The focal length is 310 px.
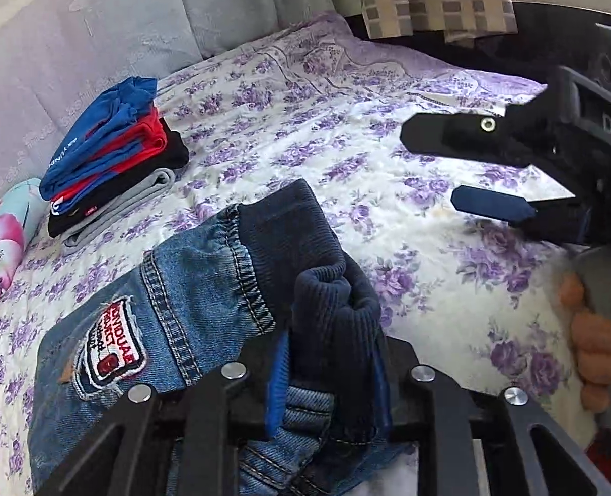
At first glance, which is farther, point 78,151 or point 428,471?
point 78,151

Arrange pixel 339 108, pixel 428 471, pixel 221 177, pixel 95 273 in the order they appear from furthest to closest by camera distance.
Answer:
1. pixel 339 108
2. pixel 221 177
3. pixel 95 273
4. pixel 428 471

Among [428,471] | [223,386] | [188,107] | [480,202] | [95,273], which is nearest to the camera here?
[428,471]

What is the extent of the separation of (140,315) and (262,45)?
2.701 ft

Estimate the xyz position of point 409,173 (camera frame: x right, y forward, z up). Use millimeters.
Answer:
(95, 266, 69)

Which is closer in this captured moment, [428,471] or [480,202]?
[428,471]

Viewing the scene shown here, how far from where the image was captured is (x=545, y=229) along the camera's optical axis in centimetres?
14.9

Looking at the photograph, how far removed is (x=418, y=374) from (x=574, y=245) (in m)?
0.168

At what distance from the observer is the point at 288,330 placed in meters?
0.104

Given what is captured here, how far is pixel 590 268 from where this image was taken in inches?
3.97

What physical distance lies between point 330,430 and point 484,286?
0.120 m

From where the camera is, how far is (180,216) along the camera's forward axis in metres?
0.354

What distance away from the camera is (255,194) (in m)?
0.335

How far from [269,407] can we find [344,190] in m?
0.237

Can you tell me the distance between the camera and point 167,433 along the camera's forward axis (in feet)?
0.210

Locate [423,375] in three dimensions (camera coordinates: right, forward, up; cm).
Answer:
(3.1, 7.4, -3.5)

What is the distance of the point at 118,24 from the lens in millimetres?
535

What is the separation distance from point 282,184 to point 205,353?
24.7 centimetres

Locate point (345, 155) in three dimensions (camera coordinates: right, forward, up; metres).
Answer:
(0.044, 0.336, 0.104)

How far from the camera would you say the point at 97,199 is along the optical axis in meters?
0.403

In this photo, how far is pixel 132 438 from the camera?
0.052 metres

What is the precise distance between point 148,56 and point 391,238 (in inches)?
31.14

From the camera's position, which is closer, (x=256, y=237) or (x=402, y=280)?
(x=256, y=237)
